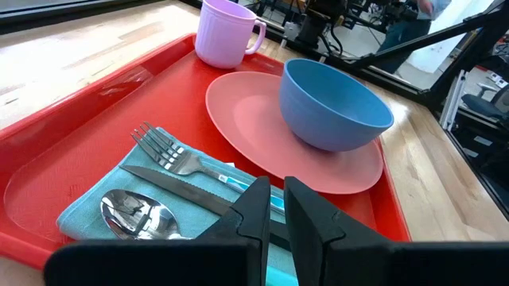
How big is the sideways gap from the hand to the spoon, and which way (mm)?
=> left 92
Distance between end-effector fingertips and the knife (mm)?
=> 110
The teal napkin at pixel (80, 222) sits on which side of the fingers, left or right?
=> left
Which of the cup or the bowl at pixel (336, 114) is nearest the gripper's fingertips?
=> bowl
In the wrist image, what vertical offset does the teal napkin have from the end effector's pointing axis (mm)?
=> down 50
